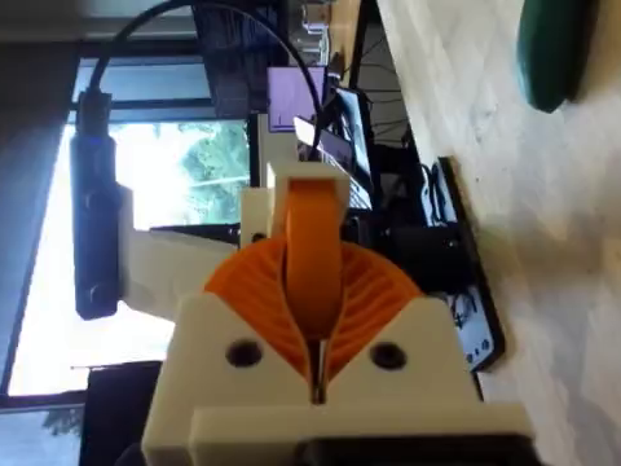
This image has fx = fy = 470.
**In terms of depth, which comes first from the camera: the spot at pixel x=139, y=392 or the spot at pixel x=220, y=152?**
The spot at pixel x=139, y=392.

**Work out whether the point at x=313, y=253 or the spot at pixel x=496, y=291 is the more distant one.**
The spot at pixel x=496, y=291.

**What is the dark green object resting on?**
A light wooden surface

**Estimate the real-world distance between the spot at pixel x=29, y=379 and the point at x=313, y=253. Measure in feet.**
Approx. 8.9 feet.

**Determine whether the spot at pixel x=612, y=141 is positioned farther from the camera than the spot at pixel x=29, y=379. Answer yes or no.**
No.

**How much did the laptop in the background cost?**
Can't tell from the photo

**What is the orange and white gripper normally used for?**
Grasping and picking up objects

